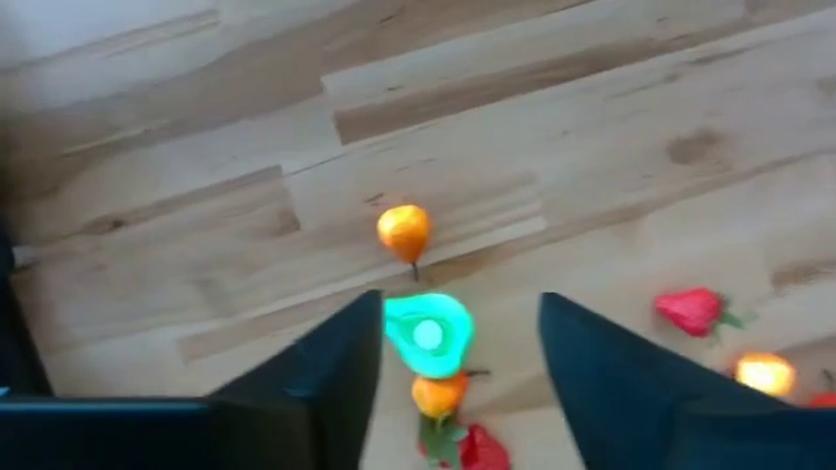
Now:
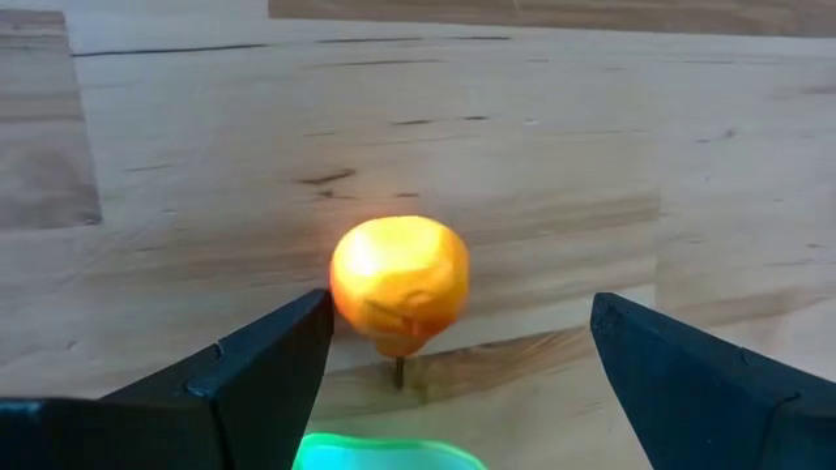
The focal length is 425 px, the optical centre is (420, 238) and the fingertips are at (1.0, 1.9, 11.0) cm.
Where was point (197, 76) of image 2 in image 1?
[324, 172]
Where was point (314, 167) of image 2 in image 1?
[369, 195]
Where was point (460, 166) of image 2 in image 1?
[425, 181]
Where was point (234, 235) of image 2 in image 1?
[345, 225]
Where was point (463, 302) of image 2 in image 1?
[439, 237]
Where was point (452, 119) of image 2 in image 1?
[418, 163]
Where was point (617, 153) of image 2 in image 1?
[500, 158]
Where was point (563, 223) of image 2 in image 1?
[482, 195]
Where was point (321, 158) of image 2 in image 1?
[371, 191]
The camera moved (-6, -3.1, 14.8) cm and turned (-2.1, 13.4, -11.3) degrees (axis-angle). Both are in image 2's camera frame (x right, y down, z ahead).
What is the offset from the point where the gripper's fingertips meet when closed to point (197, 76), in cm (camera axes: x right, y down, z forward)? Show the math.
Match in image 1: (324, 172)
Lens distortion: too large to triangulate
Depth by eye: about 9.0 cm
Right of the camera = (x - centre x) * depth / focal length = (197 - 420) * 9.0 / 425 = -4.7 cm
Down from the camera = (y - centre y) * depth / focal length = (76 - 238) * 9.0 / 425 = -3.4 cm
Offset = (right, down, depth) - fingertips = (-4.7, -3.4, 9.0) - (1.0, 1.9, 11.0) = (-5.7, -5.3, -2.0) cm
Would closing now pinch that exact spot? no
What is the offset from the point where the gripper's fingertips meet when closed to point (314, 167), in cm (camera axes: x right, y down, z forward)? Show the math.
Match in image 1: (369, 195)
Lens distortion: small
Corrected for the turn = (369, 195) rotated by (2.1, -13.4, 11.3) degrees = (275, 156)
Parallax in x = 275 - 314 = -39 px
Pixels from centre = 275 - 420 = -145 px
Depth = (focal length * move right - pixels from centre * move ahead) / parallax = (425 * (-6) - (-145) * 14.8) / (-39) = (-2550 - (-2146)) / (-39) = -404 / (-39) = 10.4 cm
Right of the camera = (x - centre x) * depth / focal length = (314 - 420) * 10.4 / 425 = -2.6 cm
Down from the camera = (y - centre y) * depth / focal length = (167 - 238) * 10.4 / 425 = -1.7 cm
Offset = (right, down, depth) - fingertips = (-2.6, -1.7, 10.4) - (1.0, 1.9, 11.0) = (-3.6, -3.6, -0.6) cm
Would closing now pinch that exact spot? no
